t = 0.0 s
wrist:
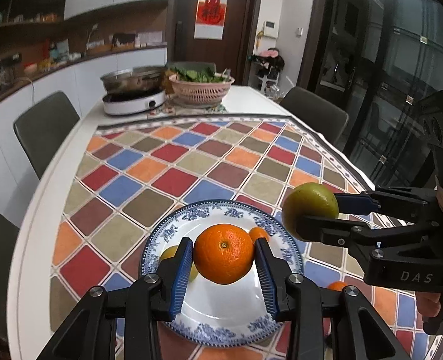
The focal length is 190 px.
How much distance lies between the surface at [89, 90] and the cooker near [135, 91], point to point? Approximately 132.6 cm.
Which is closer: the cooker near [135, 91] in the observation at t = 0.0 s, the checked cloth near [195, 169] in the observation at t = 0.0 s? That's the checked cloth.
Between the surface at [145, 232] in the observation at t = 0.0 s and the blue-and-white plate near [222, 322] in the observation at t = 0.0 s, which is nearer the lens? That's the blue-and-white plate near [222, 322] in the observation at t = 0.0 s.
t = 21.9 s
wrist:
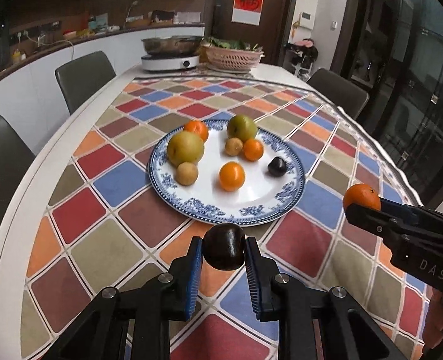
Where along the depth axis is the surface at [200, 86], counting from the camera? That's 52.0 cm.
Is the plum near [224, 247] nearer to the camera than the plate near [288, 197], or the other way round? The plum sits closer.
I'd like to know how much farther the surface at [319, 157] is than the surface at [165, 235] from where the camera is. My estimate is 13.4 cm.
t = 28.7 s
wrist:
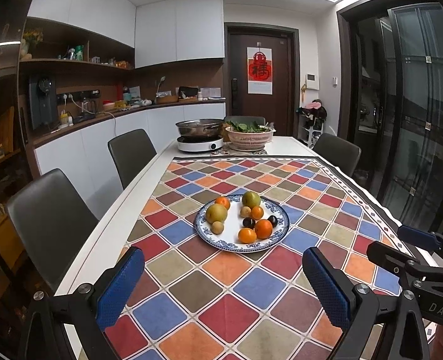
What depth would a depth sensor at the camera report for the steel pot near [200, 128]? Close to 90.9 cm.
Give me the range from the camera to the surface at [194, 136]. Close to 94.2 cm.
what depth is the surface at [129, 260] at 8.8 cm, roughly.
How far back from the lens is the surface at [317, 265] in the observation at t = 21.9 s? It's about 17.4 cm away.
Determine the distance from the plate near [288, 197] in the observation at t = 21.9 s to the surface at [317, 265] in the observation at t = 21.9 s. Approximately 8.9 cm.
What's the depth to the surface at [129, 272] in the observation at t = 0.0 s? The surface at [129, 272] in the observation at t = 0.0 s sits about 21.2 cm away.
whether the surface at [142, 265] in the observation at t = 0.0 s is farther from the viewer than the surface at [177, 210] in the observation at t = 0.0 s No
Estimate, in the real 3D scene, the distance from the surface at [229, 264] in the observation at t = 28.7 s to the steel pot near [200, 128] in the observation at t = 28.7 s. Looks like 71.8 cm.
